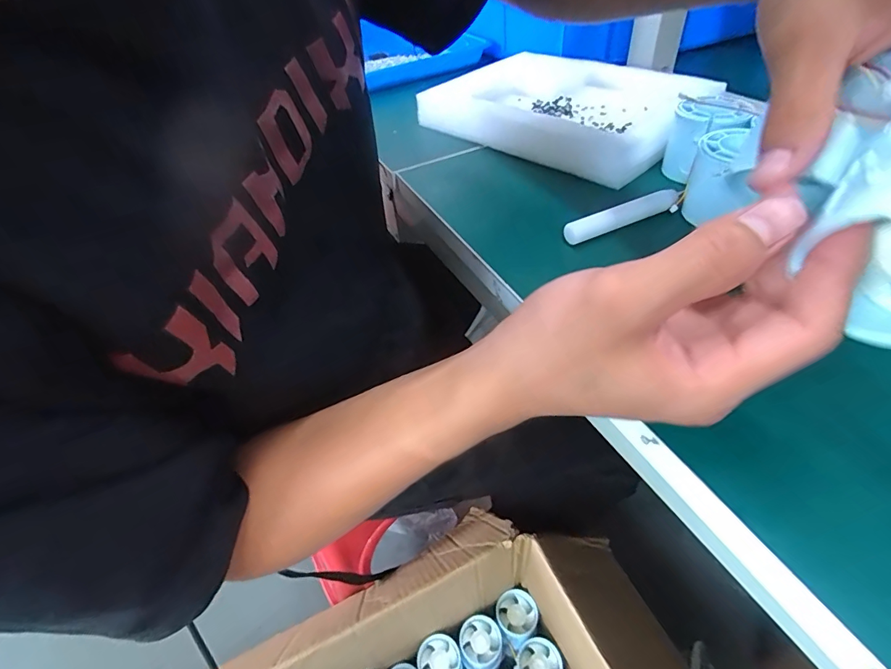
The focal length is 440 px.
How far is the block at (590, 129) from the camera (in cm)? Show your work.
Edge pixels: (416, 104), (725, 84)
Real span ≈ 33.0 cm
Span in the image = √((725 − 416)² + (104 − 84)²) = 310 px
Distance from the camera = focal length × real span ÷ span in the image = 440 × 33.0 ÷ 310 = 46.8 cm
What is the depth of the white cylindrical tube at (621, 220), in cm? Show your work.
Edge pixels: (563, 237), (679, 195)
Real span ≈ 9.0 cm
Span in the image = √((679 − 563)² + (237 − 195)²) = 123 px
Distance from the camera = focal length × real span ÷ span in the image = 440 × 9.0 ÷ 123 = 32.2 cm
